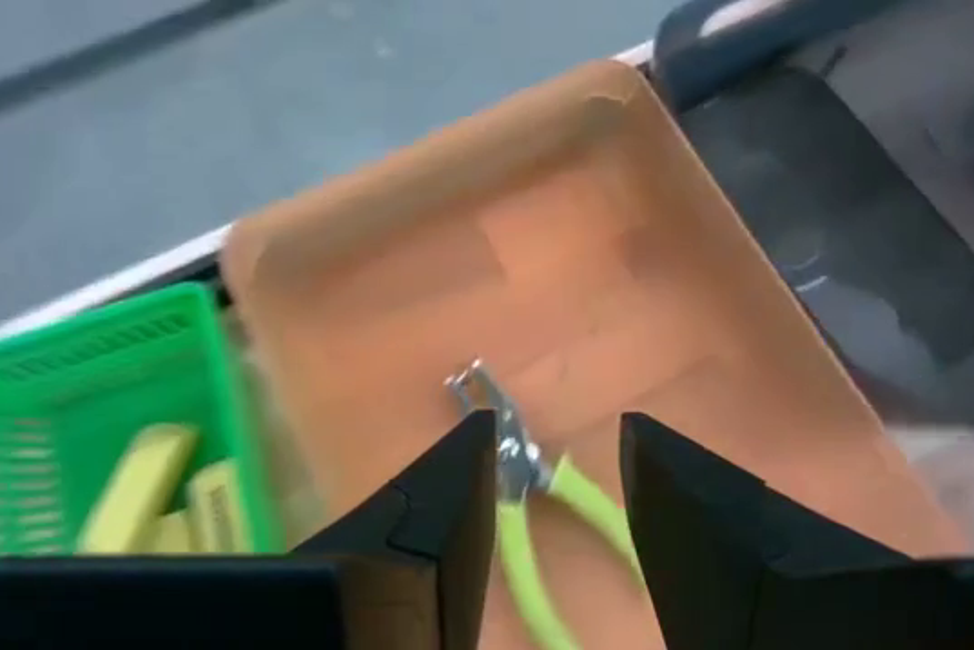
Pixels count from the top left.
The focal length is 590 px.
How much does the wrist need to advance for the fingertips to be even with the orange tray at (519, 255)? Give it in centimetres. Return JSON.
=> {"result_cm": 20.2}
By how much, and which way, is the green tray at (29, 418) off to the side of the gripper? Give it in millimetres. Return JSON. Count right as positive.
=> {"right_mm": -223}
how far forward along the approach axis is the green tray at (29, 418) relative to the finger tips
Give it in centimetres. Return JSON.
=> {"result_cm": 13.3}
